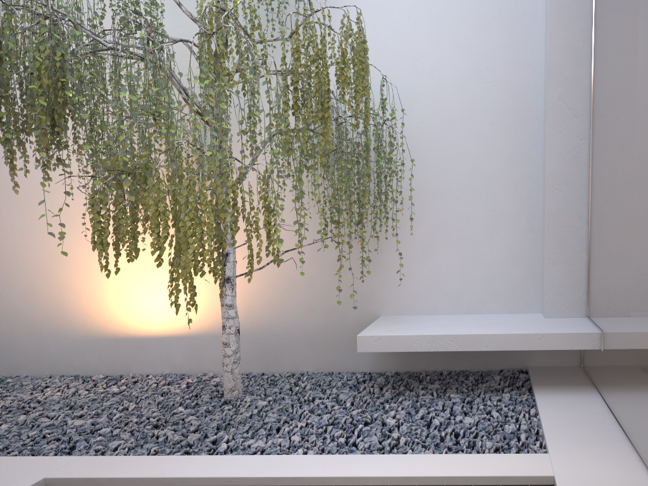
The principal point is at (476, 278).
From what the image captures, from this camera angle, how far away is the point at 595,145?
3332mm

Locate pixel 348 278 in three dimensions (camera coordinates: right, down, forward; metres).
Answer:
(-0.90, 0.00, 3.84)

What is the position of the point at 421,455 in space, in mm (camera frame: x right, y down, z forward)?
(-222, 794, 2397)

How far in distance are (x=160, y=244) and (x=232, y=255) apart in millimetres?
1109

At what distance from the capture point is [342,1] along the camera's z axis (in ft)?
12.0

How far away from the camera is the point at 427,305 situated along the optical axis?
3.84 metres

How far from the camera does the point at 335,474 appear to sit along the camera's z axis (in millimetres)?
2230

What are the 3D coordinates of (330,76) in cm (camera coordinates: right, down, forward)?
(-102, -141, 370)

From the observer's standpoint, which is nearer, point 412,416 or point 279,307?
point 412,416

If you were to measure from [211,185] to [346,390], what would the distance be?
1598mm

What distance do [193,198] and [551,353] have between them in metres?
2.55

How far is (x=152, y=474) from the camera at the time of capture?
7.42ft

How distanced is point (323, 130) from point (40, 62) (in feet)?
3.94

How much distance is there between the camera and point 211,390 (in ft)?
11.6

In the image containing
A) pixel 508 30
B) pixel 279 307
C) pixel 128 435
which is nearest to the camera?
pixel 128 435

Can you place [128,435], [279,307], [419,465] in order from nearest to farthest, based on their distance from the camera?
[419,465] < [128,435] < [279,307]

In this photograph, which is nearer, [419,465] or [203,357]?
[419,465]

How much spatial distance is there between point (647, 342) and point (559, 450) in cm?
64

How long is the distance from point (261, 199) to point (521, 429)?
172 centimetres

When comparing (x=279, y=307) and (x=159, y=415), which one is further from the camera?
(x=279, y=307)

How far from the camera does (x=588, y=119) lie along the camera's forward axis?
3.48 metres

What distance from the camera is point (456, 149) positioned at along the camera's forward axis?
372cm

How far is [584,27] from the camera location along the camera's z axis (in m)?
3.43
